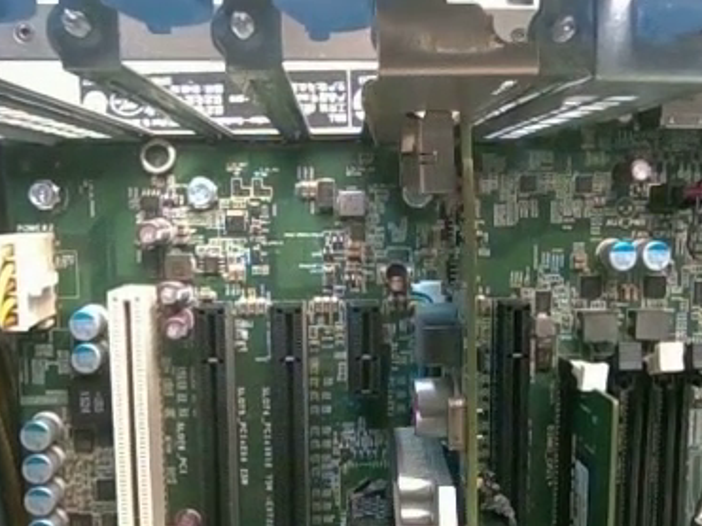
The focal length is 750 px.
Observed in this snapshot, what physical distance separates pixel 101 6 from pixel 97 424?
0.480 feet

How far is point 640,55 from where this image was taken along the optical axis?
0.10 metres

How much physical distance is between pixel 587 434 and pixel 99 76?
0.15 m

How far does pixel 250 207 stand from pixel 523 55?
0.12 metres

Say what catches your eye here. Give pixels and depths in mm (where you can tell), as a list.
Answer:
- metal bracket [419, 70]: 101 mm
- gpu [426, 521]

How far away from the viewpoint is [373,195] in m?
0.21

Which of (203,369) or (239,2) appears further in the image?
(203,369)

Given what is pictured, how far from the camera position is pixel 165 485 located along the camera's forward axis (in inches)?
8.48

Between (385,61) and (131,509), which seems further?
(131,509)

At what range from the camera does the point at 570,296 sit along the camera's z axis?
0.21 meters

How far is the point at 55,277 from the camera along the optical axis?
0.679ft

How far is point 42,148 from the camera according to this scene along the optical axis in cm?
20.9

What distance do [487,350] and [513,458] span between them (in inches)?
1.28

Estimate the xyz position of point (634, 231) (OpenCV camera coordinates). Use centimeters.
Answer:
(8.2, -0.9, 21.1)

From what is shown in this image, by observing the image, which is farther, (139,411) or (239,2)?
(139,411)

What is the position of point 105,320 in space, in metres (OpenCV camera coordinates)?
(-0.068, 0.016, 0.210)

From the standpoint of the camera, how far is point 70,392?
213mm

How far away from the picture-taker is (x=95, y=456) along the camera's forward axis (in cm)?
21.5
